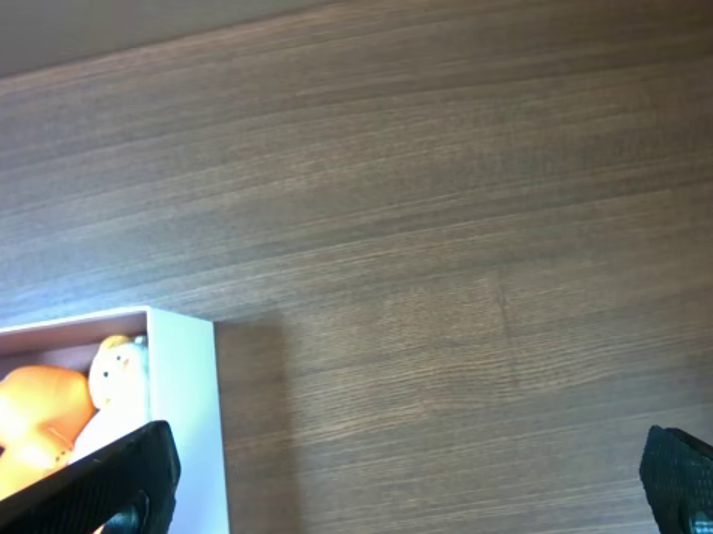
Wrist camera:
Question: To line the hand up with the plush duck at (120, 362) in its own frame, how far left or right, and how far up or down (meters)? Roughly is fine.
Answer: 0.22 meters left / 0.14 meters down

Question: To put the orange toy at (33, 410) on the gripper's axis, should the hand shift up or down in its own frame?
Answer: Down

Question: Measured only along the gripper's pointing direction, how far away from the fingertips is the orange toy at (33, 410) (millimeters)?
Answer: 184 millimeters

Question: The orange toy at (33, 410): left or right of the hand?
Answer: Left

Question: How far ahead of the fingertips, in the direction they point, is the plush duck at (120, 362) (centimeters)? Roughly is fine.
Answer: 22 centimeters

